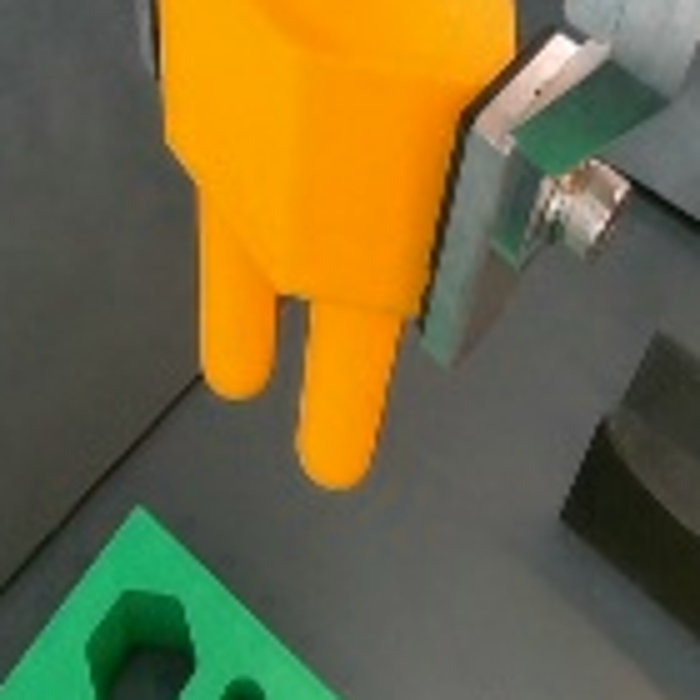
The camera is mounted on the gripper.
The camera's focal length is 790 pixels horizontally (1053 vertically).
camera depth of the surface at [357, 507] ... 46.7 centimeters
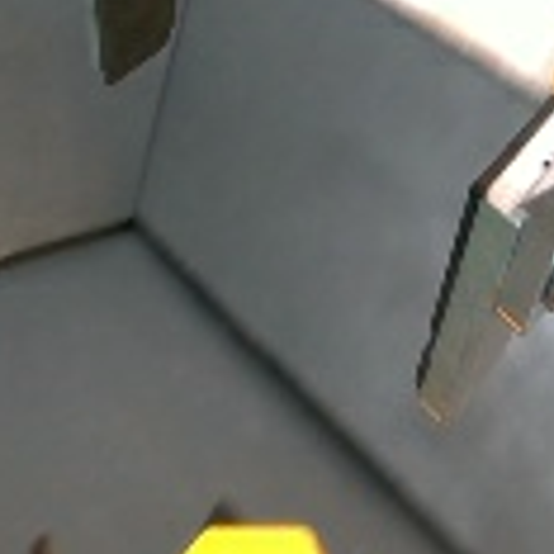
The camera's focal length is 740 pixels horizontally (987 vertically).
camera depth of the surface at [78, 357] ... 41.8 centimeters
